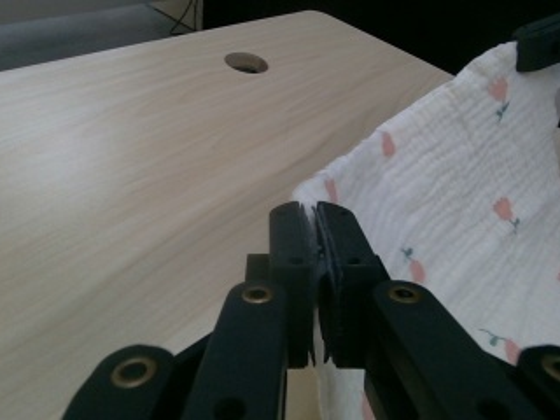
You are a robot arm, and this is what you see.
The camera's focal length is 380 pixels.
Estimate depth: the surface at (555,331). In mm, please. 241 mm
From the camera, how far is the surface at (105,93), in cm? 31.9 cm
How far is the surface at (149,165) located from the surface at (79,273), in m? 0.097 m
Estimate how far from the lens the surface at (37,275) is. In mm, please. 193 mm
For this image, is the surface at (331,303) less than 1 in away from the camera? No
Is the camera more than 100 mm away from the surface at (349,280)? No
